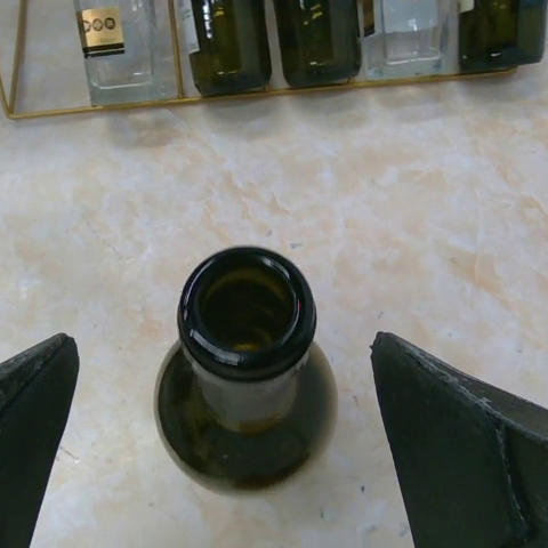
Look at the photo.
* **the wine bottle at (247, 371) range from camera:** 94 mm
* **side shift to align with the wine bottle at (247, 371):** Right 6 mm
